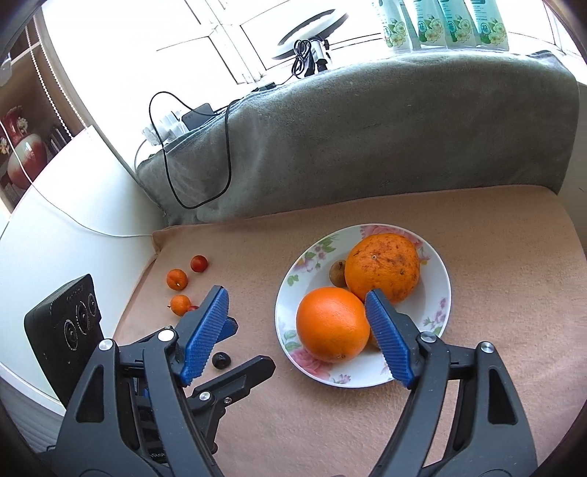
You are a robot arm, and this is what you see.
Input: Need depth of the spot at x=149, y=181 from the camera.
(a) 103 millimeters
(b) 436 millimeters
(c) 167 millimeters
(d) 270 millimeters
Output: b
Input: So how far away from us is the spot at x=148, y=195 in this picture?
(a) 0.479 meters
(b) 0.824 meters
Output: a
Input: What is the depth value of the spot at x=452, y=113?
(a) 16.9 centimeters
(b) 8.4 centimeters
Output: a
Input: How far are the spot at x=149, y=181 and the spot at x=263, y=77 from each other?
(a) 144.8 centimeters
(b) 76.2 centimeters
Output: b
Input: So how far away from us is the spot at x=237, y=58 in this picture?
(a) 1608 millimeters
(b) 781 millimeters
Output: b
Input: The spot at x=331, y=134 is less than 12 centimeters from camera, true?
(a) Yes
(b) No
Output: b
